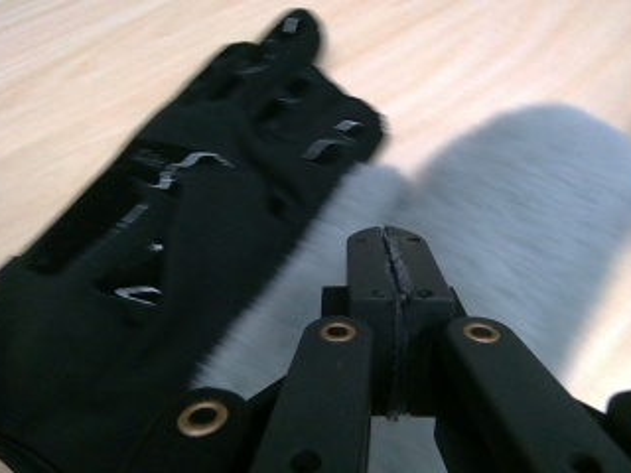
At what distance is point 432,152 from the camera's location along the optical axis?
0.193m

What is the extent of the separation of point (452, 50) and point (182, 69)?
0.478 feet

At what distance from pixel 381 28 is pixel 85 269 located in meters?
0.194

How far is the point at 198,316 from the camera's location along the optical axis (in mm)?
151

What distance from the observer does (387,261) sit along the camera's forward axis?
0.093 metres

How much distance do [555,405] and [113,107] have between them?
232 mm

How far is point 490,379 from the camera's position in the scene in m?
0.058

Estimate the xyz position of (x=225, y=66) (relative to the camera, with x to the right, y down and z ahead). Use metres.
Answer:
(-0.042, -0.080, 0.204)

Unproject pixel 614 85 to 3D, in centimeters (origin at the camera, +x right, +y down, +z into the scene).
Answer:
(15.2, -7.7, 20.7)

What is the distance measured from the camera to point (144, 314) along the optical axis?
152 mm

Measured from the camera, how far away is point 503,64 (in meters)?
0.219

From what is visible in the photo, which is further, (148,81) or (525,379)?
(148,81)

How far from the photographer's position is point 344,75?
222 millimetres

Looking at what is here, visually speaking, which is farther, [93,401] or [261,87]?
[261,87]

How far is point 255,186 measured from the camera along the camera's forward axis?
17.3 cm

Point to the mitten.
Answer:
(519,198)

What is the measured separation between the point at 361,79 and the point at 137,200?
0.407 ft

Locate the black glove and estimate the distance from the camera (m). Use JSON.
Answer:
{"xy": [172, 227], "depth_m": 0.166}

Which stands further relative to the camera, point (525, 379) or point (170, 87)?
point (170, 87)
